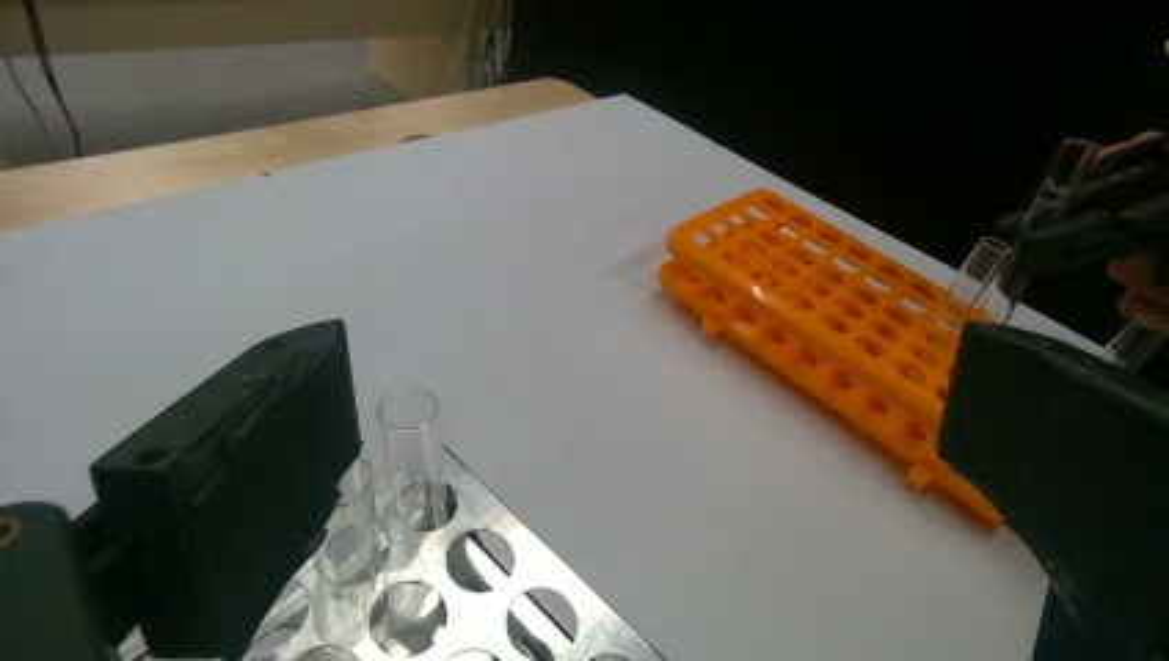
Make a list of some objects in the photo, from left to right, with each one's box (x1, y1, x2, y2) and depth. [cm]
- metal test tube rack: [245, 449, 664, 661]; 15.8 cm
- orange test tube rack: [659, 190, 1004, 526]; 33.4 cm

